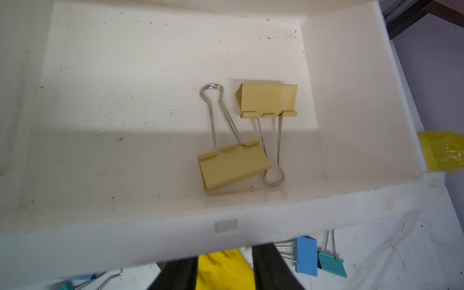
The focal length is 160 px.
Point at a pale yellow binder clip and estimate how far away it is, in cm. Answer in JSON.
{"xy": [240, 160], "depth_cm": 12.5}
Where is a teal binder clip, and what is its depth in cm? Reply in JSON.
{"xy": [331, 263], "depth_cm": 28.0}
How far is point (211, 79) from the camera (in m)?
0.141
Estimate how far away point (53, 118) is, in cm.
10.6
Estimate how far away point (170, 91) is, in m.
0.131
